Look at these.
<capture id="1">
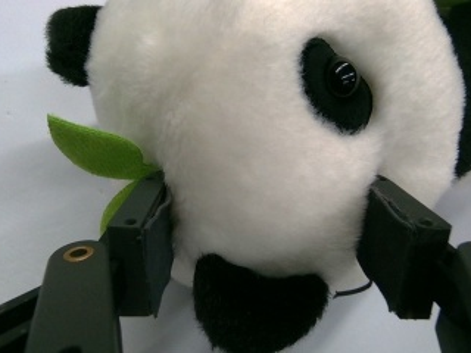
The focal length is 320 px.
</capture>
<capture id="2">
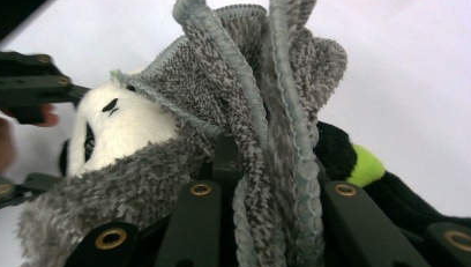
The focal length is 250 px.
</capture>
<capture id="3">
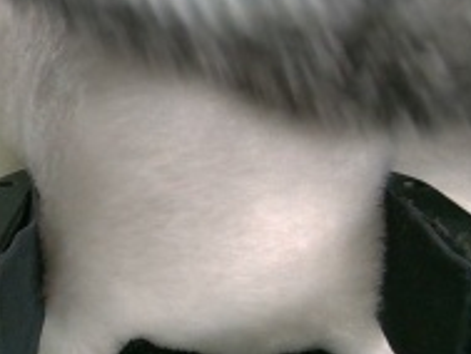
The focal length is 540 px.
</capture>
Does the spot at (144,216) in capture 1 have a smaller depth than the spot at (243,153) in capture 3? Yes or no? yes
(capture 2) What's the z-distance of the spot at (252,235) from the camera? 69 millimeters
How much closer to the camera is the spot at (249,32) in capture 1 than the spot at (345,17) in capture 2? 135 millimeters
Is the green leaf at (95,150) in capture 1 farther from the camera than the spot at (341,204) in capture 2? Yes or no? yes
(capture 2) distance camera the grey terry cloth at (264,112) 88 millimeters
